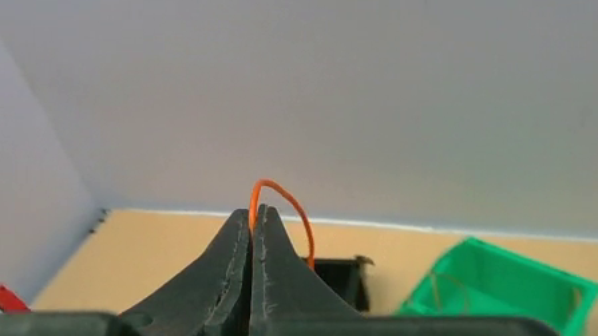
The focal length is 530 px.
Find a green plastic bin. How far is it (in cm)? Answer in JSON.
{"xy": [478, 279], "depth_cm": 61.5}
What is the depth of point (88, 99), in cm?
84.8
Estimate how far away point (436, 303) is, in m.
0.604
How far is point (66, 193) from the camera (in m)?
0.941
